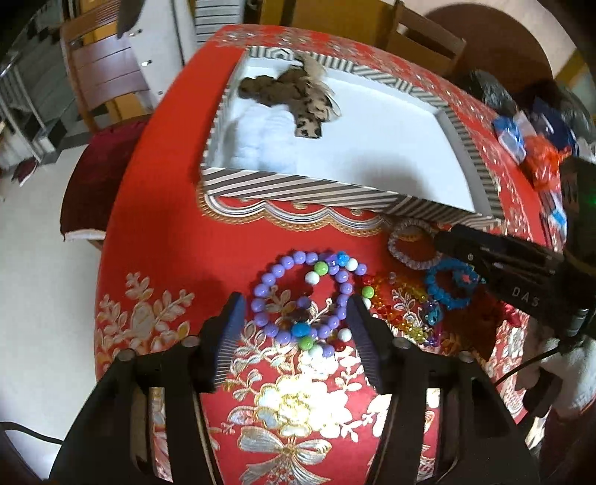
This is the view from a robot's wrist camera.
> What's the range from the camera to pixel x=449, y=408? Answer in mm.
50 mm
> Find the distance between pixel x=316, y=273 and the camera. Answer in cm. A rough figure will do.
16 cm
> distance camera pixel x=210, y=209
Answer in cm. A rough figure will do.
17 cm
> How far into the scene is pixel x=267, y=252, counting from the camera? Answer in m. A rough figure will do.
0.17 m
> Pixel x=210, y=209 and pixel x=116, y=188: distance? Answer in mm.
530 mm
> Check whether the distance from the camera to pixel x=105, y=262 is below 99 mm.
nope
